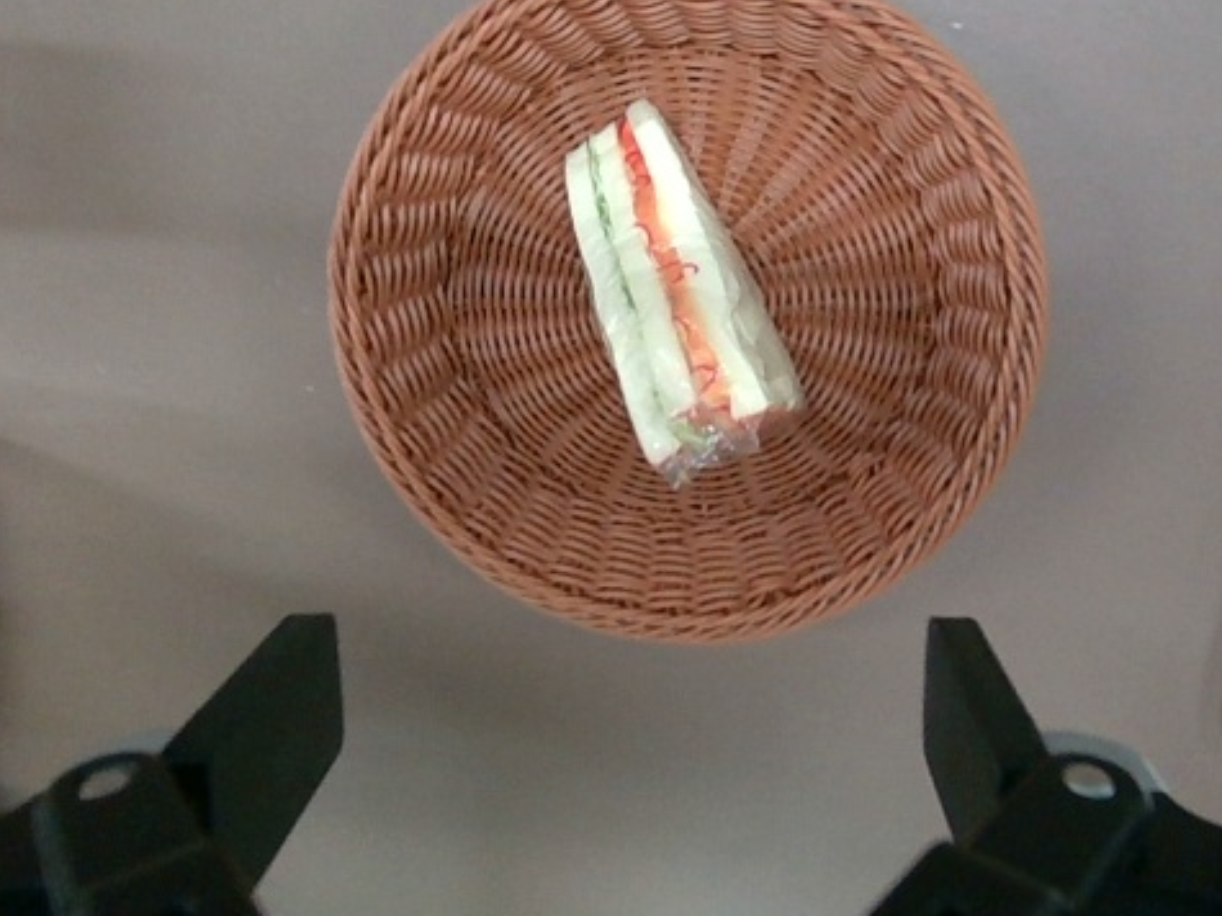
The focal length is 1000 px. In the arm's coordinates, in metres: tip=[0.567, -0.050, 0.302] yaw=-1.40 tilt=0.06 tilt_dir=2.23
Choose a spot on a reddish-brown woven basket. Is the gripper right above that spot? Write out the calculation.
Reddish-brown woven basket: at (857, 168)
Where the gripper would land: (706, 359)
Gap right in the image ≈ 0.061 m
Gap up in the image ≈ 0.059 m
Image right, in the arm's axes = (cos(yaw), sin(yaw)) = (cos(-1.40), sin(-1.40)) = (0.170, -0.985)
Image up, in the arm's axes = (-sin(yaw), cos(yaw)) = (0.985, 0.170)
Move = gap right * image right + gap up * image up = 0.061 * (0.170, -0.985) + 0.059 * (0.985, 0.170) = (0.068, -0.050) m
Target = tip + move = (0.567, -0.050) + (0.068, -0.050) = (0.635, -0.100) m
Length of the move = sqrt(0.068^2 + (-0.050)^2) = 0.084 m
Lined up (within 0.02 m)? 0.084 >= 0.02, so no
